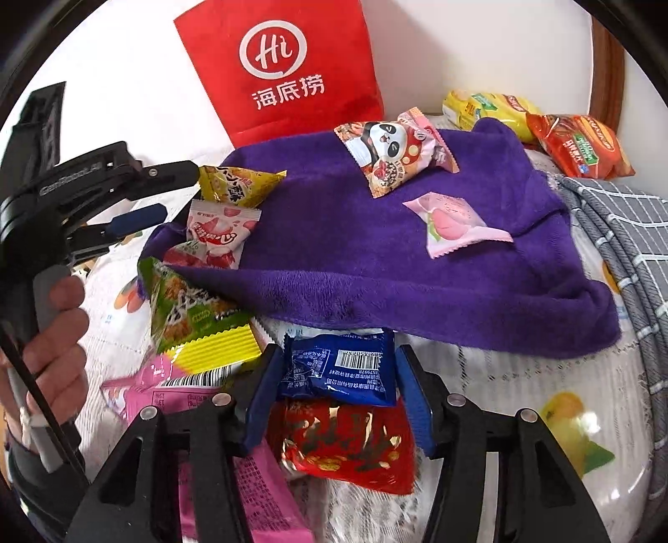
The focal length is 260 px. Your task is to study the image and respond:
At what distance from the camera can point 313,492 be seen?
3.64 inches

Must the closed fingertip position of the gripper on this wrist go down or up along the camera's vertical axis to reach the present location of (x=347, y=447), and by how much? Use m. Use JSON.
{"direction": "down", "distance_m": 0.025}

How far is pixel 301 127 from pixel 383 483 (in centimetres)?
36.6

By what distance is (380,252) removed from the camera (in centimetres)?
17.0

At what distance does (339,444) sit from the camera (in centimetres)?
8.3

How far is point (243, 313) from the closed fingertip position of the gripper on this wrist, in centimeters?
7.0

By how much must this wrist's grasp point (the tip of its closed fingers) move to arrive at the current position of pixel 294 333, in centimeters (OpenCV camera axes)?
(-2.7, -0.7, 2.0)

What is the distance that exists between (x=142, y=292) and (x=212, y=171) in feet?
0.44

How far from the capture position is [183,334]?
0.402 feet

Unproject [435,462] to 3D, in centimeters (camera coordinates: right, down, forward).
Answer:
(4.5, 8.3, 9.2)

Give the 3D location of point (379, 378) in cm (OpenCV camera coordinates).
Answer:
(1.6, 3.8, 9.7)

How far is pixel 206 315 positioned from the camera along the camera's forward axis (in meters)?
0.14

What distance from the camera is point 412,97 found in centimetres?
33.3

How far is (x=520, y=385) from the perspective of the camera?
0.10m

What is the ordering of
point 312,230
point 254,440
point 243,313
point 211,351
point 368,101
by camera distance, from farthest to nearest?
point 368,101 → point 312,230 → point 243,313 → point 211,351 → point 254,440

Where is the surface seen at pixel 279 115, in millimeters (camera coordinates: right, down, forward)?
(-79, -222, 280)

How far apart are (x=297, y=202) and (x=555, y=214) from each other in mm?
209

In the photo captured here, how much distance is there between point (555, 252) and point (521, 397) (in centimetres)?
8.5

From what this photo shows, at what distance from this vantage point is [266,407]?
7.8 centimetres

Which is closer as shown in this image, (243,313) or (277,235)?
(243,313)

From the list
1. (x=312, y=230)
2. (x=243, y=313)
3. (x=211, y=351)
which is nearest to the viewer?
(x=211, y=351)

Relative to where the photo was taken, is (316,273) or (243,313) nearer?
(316,273)

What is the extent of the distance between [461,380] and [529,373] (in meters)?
0.04

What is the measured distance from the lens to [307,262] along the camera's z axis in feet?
0.58

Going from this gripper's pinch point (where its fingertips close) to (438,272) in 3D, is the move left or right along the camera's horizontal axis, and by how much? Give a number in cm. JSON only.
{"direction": "right", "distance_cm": 6.0}

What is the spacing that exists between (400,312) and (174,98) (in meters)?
0.55

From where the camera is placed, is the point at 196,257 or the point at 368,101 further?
the point at 368,101
